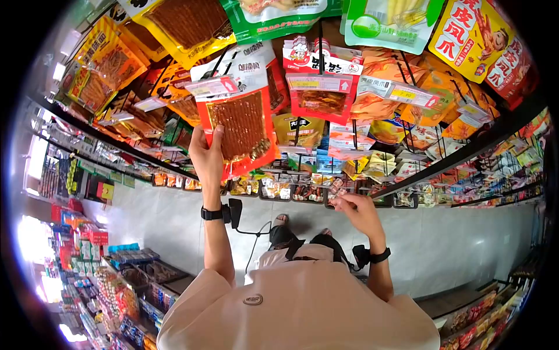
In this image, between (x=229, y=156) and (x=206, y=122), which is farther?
(x=229, y=156)

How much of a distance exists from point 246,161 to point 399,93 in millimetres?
374

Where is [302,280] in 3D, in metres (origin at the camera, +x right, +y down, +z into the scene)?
(0.033, 0.212, 0.313)

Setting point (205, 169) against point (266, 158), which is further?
point (266, 158)

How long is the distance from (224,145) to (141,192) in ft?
7.424

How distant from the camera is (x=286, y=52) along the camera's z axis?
1.039 ft

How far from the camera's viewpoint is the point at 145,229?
1.785 m

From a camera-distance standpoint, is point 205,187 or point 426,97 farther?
point 205,187

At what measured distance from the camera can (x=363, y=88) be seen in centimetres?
36.0

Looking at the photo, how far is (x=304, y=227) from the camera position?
166.9 centimetres

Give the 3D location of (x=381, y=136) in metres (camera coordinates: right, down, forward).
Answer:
(0.459, -0.180, 0.751)

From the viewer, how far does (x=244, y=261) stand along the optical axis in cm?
155.2

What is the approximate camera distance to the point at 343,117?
466 mm

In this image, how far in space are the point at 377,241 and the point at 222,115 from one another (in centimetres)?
47.3

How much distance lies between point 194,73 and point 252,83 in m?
0.139

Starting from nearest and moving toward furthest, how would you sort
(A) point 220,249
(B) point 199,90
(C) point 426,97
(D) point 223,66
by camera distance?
(C) point 426,97
(B) point 199,90
(D) point 223,66
(A) point 220,249

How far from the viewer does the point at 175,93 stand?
39.6 cm

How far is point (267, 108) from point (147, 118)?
0.521 metres

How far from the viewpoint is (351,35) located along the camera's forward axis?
0.194 m

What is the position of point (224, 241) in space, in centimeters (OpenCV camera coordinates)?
(-14.9, 16.2, 40.1)

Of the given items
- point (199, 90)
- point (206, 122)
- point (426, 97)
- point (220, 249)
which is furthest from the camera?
point (220, 249)

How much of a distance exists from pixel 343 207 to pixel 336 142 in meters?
0.273

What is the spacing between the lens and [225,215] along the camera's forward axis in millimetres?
383
